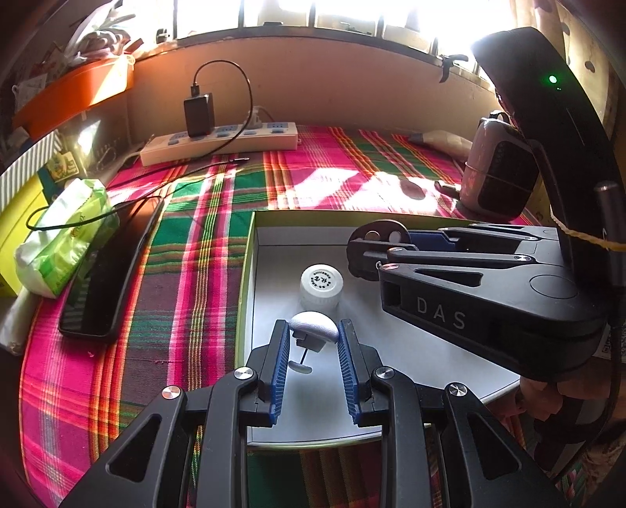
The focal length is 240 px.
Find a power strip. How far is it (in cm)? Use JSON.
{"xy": [274, 135], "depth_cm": 30.5}
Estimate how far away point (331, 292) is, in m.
0.143
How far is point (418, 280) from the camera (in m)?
0.073
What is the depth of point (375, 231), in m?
0.153
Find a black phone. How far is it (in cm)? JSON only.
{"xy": [105, 262], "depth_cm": 15.8}
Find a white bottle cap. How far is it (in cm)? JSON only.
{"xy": [320, 281], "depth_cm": 14.7}
